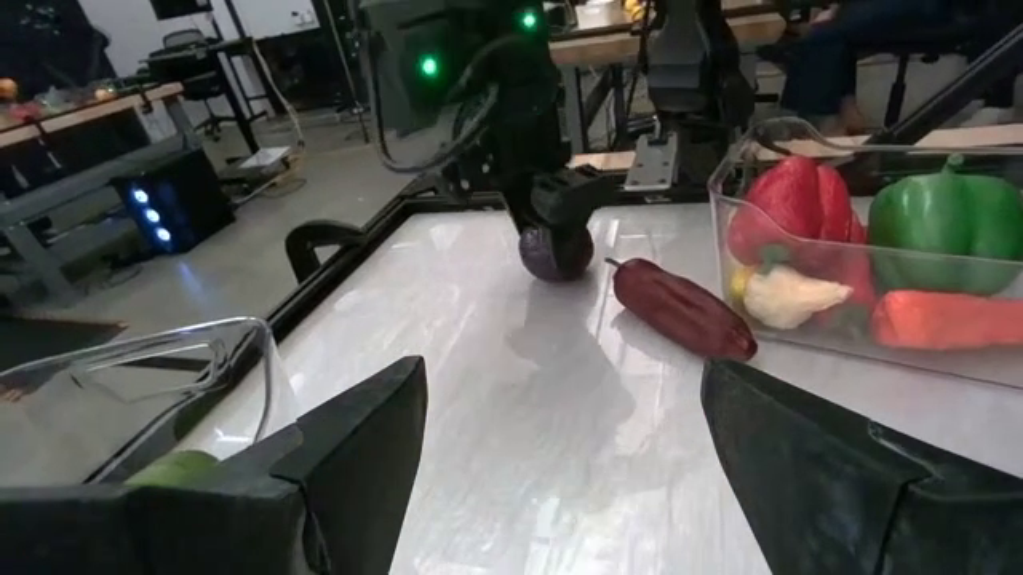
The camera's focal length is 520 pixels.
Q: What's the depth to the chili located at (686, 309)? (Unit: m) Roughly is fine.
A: 0.36 meters
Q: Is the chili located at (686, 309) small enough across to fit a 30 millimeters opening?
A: No
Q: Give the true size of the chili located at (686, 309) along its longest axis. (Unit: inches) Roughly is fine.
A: 5 inches
